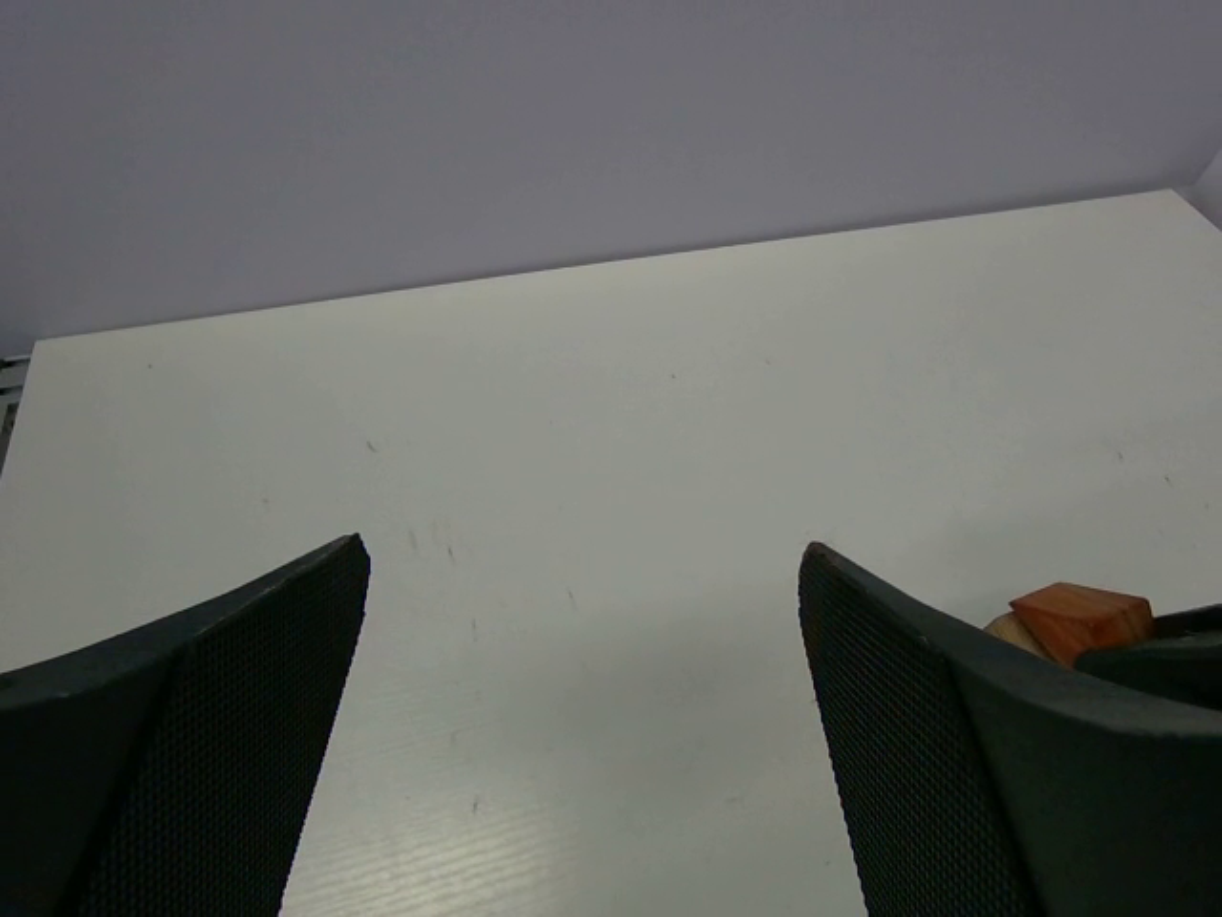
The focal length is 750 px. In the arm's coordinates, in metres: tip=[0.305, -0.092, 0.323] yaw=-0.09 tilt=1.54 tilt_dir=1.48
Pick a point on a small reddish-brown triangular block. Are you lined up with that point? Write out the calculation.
Small reddish-brown triangular block: pixel (1072, 619)
Going straight down, the gripper lands at: (576, 852)
Gap right in the image ~ 0.193 m
Gap up in the image ~ 0.055 m
Image right, in the arm's axes = (cos(yaw), sin(yaw)) = (cos(-0.09), sin(-0.09)) = (0.996, -0.090)
Image up, in the arm's axes = (-sin(yaw), cos(yaw)) = (0.090, 0.996)
Move = gap right * image right + gap up * image up = 0.193 * (0.996, -0.090) + 0.055 * (0.090, 0.996) = (0.197, 0.037) m
New position = tip + move = (0.305, -0.092) + (0.197, 0.037) = (0.502, -0.055) m
Distance to move = sqrt(0.197**2 + 0.037**2) = 0.200 m
Lined up (within 0.02 m)? 0.200 >= 0.02, so no
